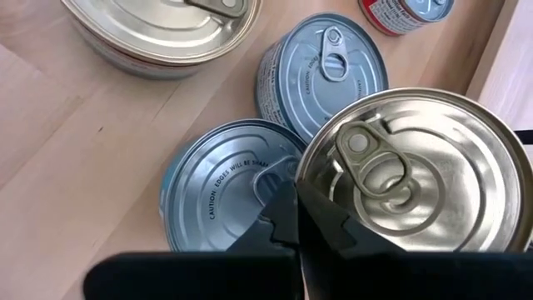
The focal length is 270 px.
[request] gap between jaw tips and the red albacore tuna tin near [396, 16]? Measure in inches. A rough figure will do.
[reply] 7
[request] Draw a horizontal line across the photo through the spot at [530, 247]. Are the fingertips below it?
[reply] No.
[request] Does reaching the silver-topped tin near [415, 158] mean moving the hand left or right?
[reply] right
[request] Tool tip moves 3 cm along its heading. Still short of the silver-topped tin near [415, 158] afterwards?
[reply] No.
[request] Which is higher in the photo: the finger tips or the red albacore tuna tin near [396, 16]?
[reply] The red albacore tuna tin near [396, 16].
